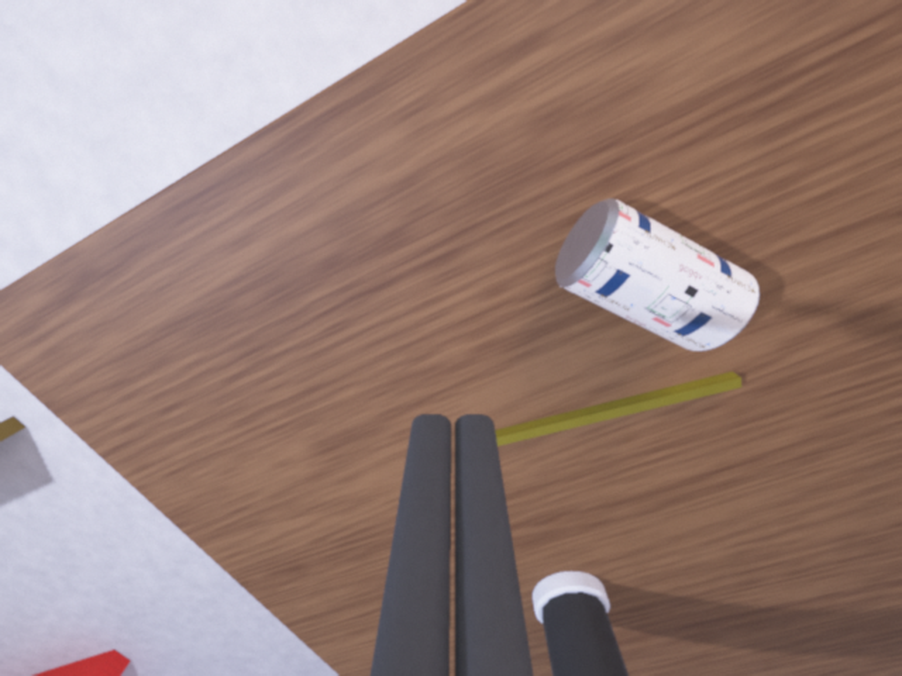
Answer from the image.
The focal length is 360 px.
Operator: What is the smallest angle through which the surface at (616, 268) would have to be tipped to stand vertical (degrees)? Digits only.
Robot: 83
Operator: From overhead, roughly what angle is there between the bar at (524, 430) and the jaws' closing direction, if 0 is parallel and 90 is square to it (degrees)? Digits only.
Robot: 18
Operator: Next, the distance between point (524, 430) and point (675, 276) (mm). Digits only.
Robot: 186
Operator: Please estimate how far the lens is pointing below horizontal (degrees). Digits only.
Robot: 66
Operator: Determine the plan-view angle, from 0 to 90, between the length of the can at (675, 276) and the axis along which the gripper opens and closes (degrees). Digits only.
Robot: 25
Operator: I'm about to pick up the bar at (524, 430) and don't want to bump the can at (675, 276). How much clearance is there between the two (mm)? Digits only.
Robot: 62
